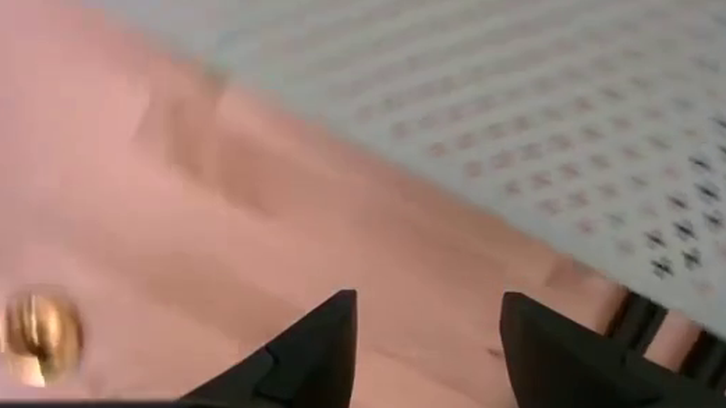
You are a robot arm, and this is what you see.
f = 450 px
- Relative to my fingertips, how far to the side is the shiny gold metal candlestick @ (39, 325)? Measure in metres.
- left: 0.281 m
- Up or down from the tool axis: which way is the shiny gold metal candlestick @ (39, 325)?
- down
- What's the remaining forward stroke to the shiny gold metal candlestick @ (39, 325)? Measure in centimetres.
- 20.0 cm
